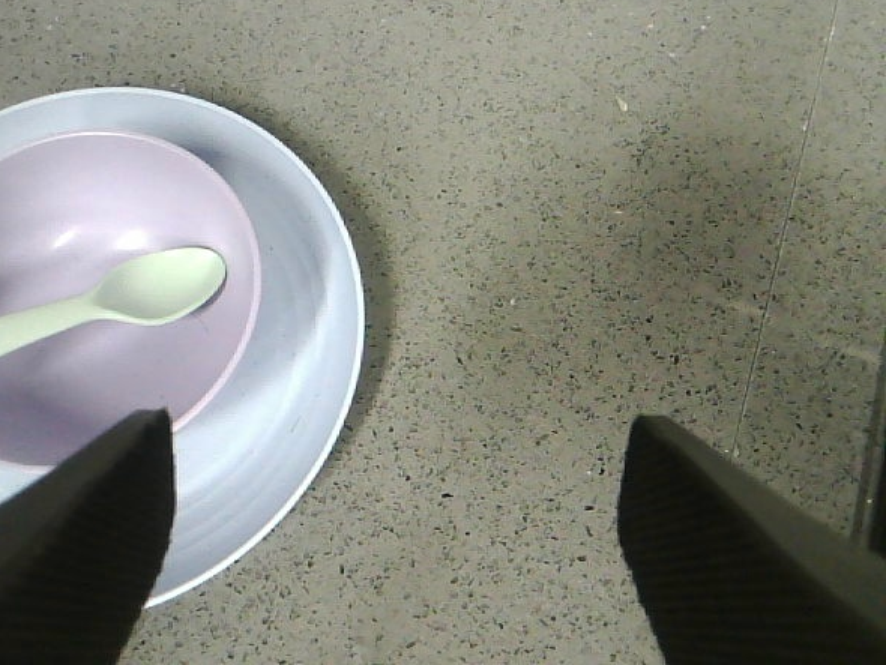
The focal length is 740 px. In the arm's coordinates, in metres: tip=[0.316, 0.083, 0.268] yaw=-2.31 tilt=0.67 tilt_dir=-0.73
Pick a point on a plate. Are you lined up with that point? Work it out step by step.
Plate: pixel (257, 446)
Spot straight below the gripper: (399, 495)
Offset right in the image ≈ -0.059 m
Offset up in the image ≈ 0.019 m
Image right, in the arm's axes = (cos(yaw), sin(yaw)) = (cos(-2.31), sin(-2.31)) = (-0.674, -0.739)
Image up, in the arm's axes = (-sin(yaw), cos(yaw)) = (0.739, -0.674)
Move = offset right × image right + offset up × image up = -0.059 × (-0.674, -0.739) + 0.019 × (0.739, -0.674) = (0.054, 0.031) m
New position = tip + move = (0.316, 0.083) + (0.054, 0.031) = (0.370, 0.114) m
Distance to move = √(0.054² + 0.031²) = 0.062 m
Lined up (within 0.02 m)? 0.062 ≥ 0.02, so no
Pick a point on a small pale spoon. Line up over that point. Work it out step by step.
Small pale spoon: pixel (162, 285)
Spot straight below the gripper: (399, 495)
Offset right in the image ≈ -0.103 m
Offset up in the image ≈ 0.085 m
Image right, in the arm's axes = (cos(yaw), sin(yaw)) = (cos(-2.31), sin(-2.31)) = (-0.674, -0.739)
Image up, in the arm's axes = (-sin(yaw), cos(yaw)) = (0.739, -0.674)
Move = offset right × image right + offset up × image up = -0.103 × (-0.674, -0.739) + 0.085 × (0.739, -0.674) = (0.132, 0.019) m
New position = tip + move = (0.316, 0.083) + (0.132, 0.019) = (0.448, 0.102) m
Distance to move = √(0.132² + 0.019²) = 0.133 m
Already lined up (within 0.02 m)? 0.133 ≥ 0.02, so no
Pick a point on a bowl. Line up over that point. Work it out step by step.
Bowl: pixel (77, 203)
Spot straight below the gripper: (399, 495)
Offset right in the image ≈ -0.145 m
Offset up in the image ≈ 0.124 m
Image right, in the arm's axes = (cos(yaw), sin(yaw)) = (cos(-2.31), sin(-2.31)) = (-0.674, -0.739)
Image up, in the arm's axes = (-sin(yaw), cos(yaw)) = (0.739, -0.674)
Move = offset right × image right + offset up × image up = -0.145 × (-0.674, -0.739) + 0.124 × (0.739, -0.674) = (0.189, 0.024) m
New position = tip + move = (0.316, 0.083) + (0.189, 0.024) = (0.505, 0.107) m
Distance to move = √(0.189² + 0.024²) = 0.191 m
Already lined up (within 0.02 m)? 0.191 ≥ 0.02, so no
